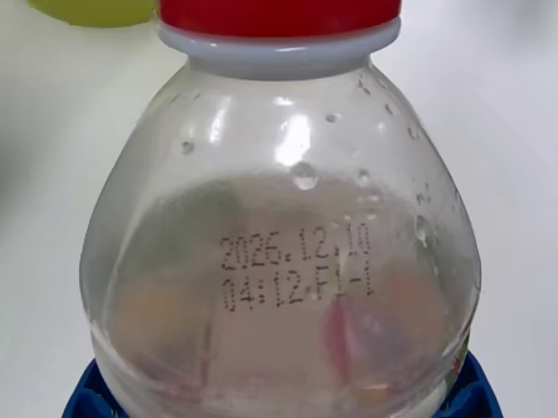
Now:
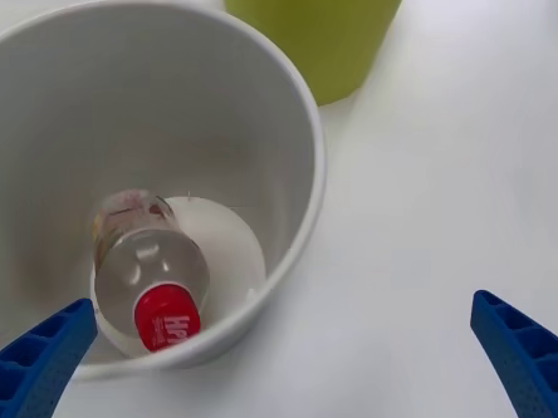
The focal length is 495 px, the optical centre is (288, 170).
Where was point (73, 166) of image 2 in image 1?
out of view
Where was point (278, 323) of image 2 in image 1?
out of view
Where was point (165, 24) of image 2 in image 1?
out of view
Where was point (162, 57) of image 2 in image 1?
out of view
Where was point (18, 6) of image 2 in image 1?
out of view
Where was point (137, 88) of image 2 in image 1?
out of view
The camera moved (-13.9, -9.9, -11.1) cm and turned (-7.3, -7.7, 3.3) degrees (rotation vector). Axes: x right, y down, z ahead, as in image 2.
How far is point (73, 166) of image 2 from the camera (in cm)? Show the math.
In image 1: out of view, so can't triangulate
Depth by eye ≈ 36.0 cm
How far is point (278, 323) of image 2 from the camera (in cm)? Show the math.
In image 1: out of view, so can't triangulate
Depth by eye ≈ 42.4 cm
